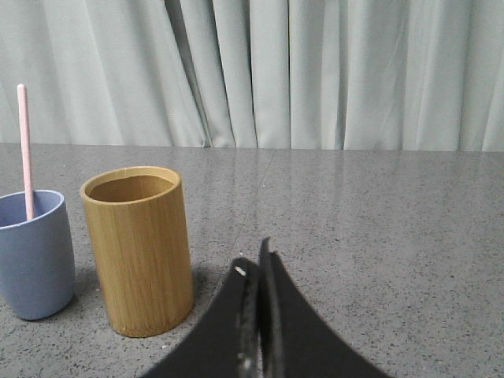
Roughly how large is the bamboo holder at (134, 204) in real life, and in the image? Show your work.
Physical size ≈ 15.0 cm
Edges: (126, 168), (161, 332)
Size in the image = sqrt((161 - 126)^2 + (332 - 168)^2) = 168 px
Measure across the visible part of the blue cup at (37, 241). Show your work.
Physical size ≈ 12.0 cm
Edges: (37, 190), (37, 318)
Size in the image = 318 - 190 = 128 px
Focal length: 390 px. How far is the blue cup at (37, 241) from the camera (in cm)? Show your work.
Distance from the camera = focal length * physical size / size in the image = 390 * 12.0 / 128 = 36.6 cm
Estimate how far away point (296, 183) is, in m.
0.644
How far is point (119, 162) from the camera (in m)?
0.781
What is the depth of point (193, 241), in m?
0.486
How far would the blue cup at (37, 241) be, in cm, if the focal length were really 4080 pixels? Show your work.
Distance from the camera = focal length * physical size / size in the image = 4080 * 12.0 / 128 = 382.5 cm
